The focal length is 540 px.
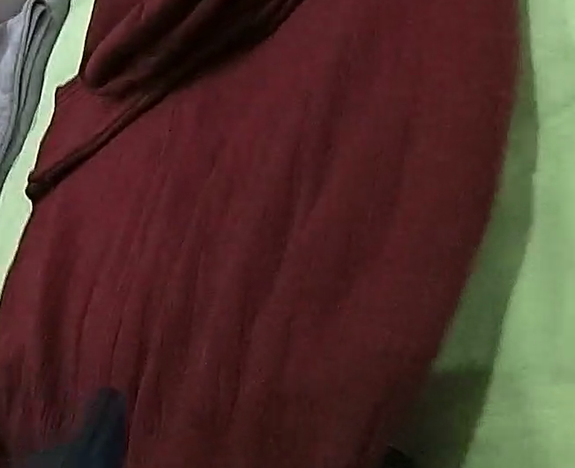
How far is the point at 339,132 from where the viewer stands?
161mm

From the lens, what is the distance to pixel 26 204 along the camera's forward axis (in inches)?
21.30

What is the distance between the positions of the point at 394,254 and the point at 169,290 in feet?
0.437

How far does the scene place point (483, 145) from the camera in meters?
0.117

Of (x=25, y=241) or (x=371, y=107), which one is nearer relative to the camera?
(x=371, y=107)

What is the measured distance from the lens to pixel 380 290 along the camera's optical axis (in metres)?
0.119

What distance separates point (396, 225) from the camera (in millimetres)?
124

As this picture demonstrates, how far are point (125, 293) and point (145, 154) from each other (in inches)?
4.25

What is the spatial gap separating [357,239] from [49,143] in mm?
450

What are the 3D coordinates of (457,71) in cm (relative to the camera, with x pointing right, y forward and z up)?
(4.5, 13.1, 4.2)

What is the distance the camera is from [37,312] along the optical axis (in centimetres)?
32.5

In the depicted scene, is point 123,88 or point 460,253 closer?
point 460,253

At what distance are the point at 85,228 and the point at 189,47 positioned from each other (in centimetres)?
14.1

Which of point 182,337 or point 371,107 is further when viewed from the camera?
point 182,337

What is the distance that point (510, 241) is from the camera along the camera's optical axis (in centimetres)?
11.4

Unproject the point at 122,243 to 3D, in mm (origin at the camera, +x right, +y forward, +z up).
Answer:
(-93, 294, -5)

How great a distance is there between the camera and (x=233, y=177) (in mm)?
233
